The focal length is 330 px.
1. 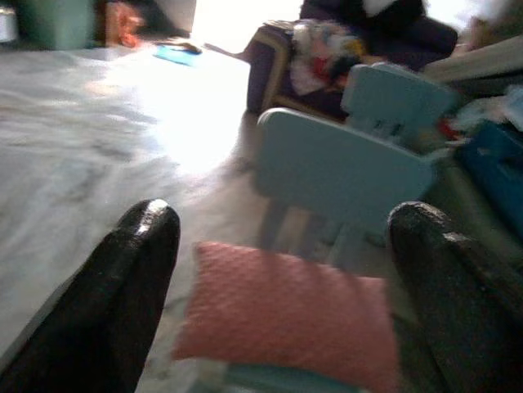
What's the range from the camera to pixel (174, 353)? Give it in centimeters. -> about 59.3 cm
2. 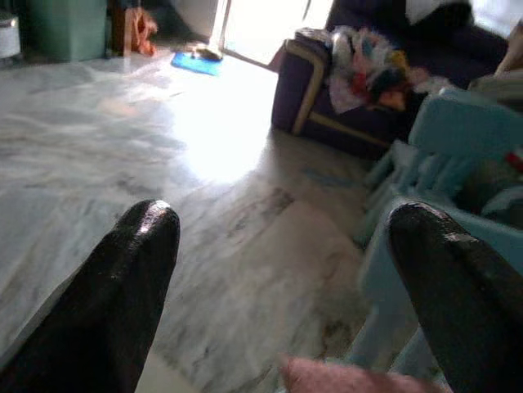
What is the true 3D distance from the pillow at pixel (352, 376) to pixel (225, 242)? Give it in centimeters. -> about 73.5 cm
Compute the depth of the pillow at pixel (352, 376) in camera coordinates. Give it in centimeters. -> about 57.4 cm
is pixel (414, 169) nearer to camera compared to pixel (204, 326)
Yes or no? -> no
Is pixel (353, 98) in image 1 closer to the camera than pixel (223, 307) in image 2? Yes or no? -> no
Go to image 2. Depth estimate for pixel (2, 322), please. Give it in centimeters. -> about 83.7 cm
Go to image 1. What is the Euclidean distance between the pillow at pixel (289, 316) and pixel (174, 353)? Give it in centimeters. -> about 21.9 cm
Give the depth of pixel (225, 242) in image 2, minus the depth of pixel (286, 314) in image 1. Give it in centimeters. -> 59.2 cm
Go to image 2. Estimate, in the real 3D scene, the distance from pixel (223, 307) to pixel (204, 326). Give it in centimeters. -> about 8.6 cm
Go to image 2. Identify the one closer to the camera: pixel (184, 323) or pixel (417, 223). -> pixel (417, 223)
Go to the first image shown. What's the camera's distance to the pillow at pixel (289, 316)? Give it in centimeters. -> about 63.9 cm
